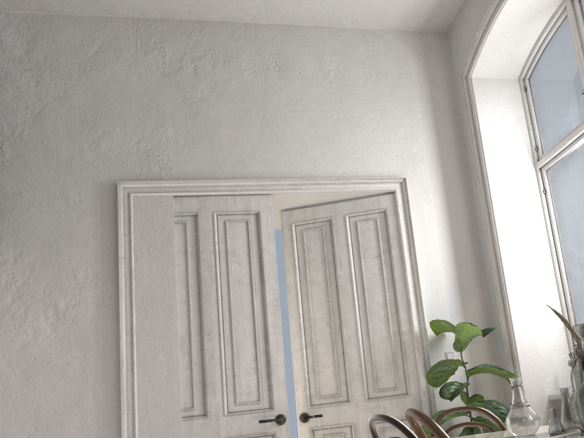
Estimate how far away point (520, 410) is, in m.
2.41
